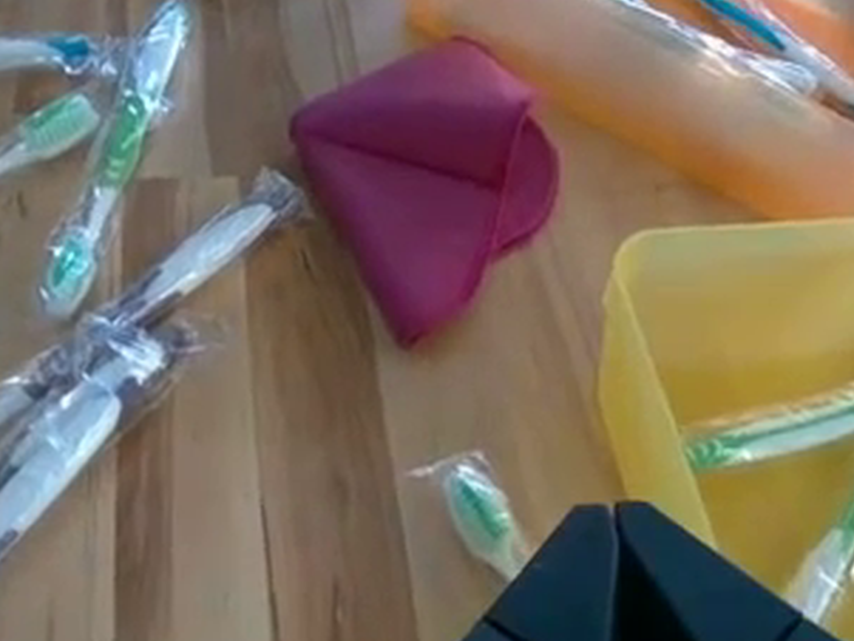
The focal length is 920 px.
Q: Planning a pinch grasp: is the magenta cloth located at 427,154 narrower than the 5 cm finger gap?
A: No
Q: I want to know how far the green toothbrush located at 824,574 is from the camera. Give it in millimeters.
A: Looks like 304 mm.
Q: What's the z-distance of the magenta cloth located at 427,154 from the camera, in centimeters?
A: Maybe 37.3 cm.
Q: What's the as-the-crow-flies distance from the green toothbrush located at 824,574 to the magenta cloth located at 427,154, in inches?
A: Roughly 8.7 in.
